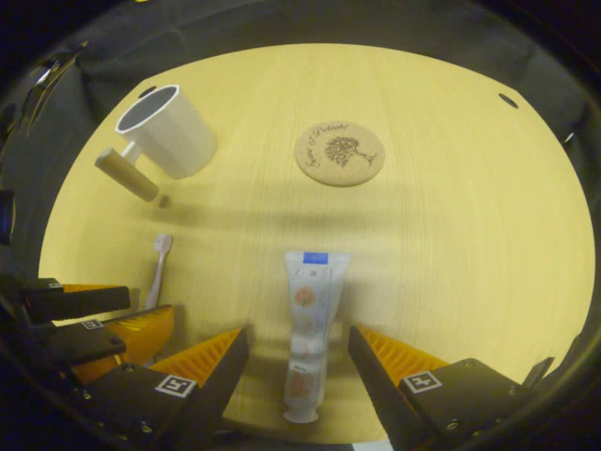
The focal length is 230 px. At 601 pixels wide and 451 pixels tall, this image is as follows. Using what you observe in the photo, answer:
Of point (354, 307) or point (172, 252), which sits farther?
point (172, 252)

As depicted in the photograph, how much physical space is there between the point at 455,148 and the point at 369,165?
120 millimetres

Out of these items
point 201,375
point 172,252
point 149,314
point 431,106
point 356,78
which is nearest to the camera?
point 201,375

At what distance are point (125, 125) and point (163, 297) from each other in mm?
199

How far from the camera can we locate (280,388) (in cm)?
13.8

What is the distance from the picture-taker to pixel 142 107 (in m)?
0.16

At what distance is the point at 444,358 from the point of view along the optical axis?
0.13 metres

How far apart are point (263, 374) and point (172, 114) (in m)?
0.26

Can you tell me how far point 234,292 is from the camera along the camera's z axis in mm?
173

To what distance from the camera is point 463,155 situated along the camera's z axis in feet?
0.64

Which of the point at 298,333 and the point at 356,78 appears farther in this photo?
the point at 356,78

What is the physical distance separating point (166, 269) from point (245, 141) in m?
0.18

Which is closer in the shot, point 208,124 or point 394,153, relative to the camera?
point 394,153

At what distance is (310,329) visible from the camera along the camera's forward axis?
0.14 meters

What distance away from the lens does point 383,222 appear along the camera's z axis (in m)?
0.18

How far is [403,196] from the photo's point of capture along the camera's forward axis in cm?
18.8

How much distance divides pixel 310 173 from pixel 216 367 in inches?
7.38

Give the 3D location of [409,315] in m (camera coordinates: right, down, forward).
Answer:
(0.088, 0.080, 0.151)

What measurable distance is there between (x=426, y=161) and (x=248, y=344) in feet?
0.85

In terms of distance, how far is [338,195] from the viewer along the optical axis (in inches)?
7.68

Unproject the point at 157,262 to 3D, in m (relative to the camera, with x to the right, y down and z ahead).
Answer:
(-0.145, 0.041, 0.191)

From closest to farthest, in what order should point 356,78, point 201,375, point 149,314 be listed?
point 201,375
point 149,314
point 356,78

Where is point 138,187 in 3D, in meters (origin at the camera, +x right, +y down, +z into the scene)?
(-0.145, -0.041, 0.161)
